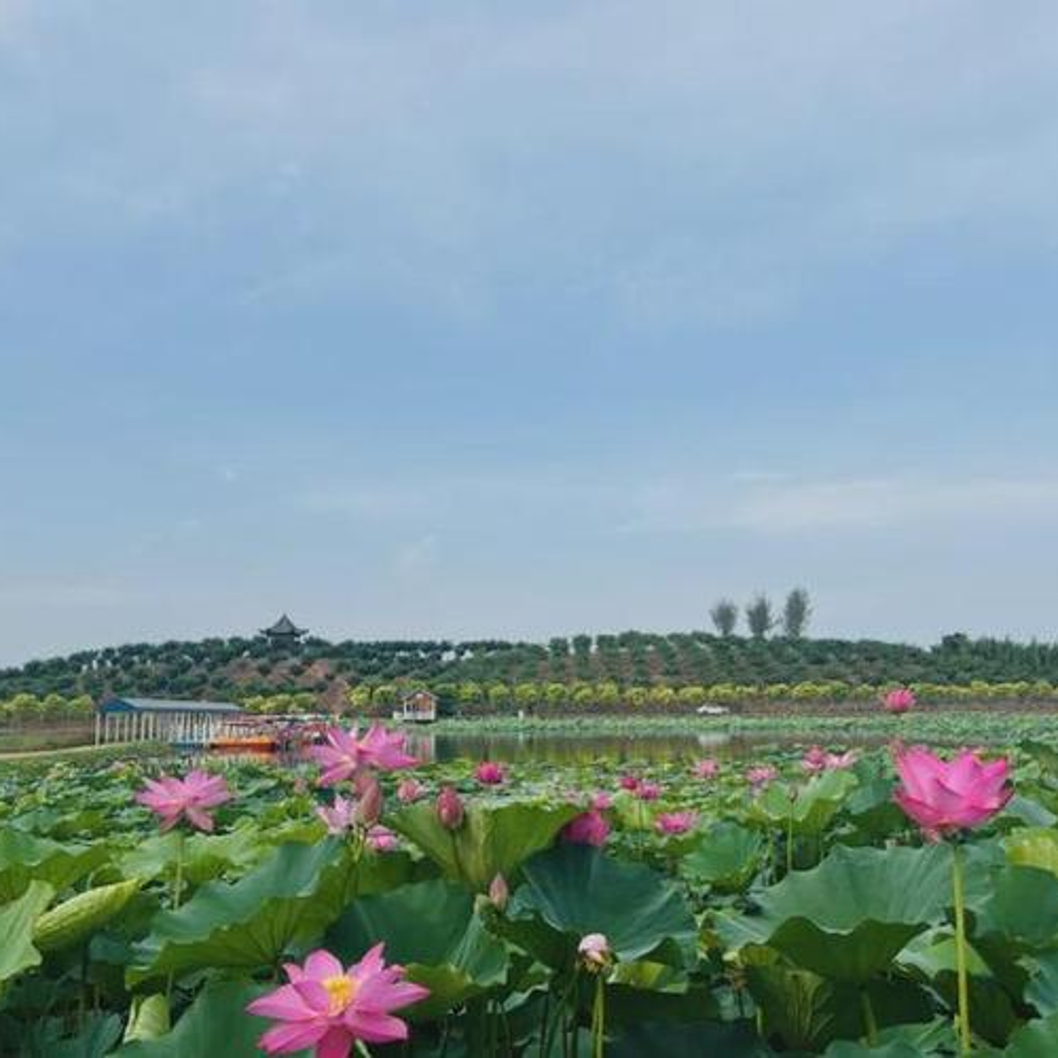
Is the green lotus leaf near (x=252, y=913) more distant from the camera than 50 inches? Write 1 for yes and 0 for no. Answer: 1
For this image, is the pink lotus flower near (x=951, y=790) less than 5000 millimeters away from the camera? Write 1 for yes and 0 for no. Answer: 1
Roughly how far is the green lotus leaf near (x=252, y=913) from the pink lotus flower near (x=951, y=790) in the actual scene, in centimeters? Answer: 120.1 centimeters.
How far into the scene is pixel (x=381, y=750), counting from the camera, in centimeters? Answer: 259.3 centimeters.
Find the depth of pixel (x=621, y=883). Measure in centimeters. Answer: 251.0 centimeters.
